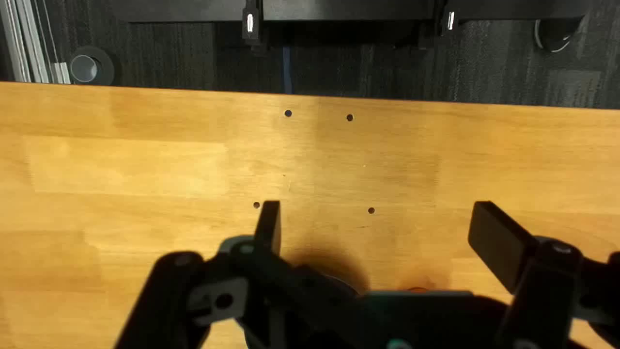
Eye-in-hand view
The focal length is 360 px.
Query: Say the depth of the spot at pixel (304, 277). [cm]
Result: 9.3 centimetres
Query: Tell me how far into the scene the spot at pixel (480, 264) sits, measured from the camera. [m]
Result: 0.509 metres
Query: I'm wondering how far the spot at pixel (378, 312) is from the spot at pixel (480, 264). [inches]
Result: 19.5 inches
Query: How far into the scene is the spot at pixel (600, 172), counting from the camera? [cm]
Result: 47.7 centimetres
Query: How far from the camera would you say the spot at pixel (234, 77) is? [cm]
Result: 121.5 centimetres
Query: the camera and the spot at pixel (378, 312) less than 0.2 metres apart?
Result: yes
